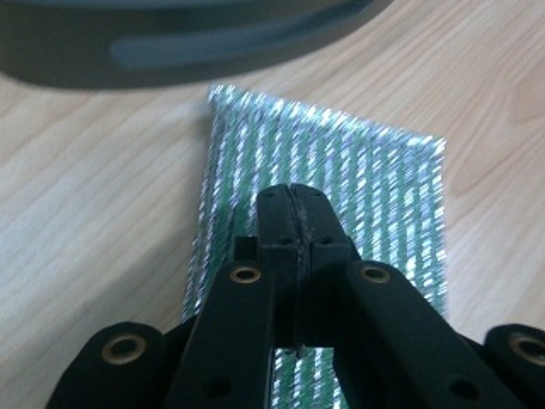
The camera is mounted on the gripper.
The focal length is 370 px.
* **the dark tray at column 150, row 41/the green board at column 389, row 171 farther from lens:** the green board
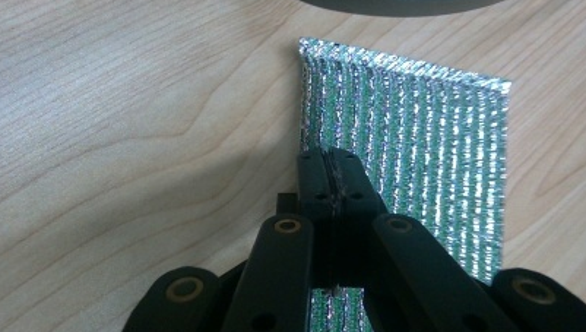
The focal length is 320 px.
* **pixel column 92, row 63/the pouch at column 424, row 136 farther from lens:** the pouch at column 424, row 136
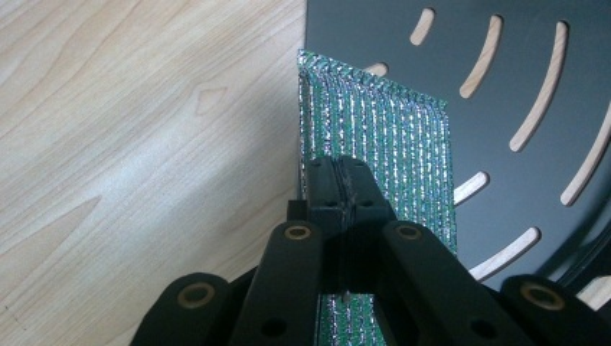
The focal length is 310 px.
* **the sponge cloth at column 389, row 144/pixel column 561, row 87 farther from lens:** pixel column 561, row 87
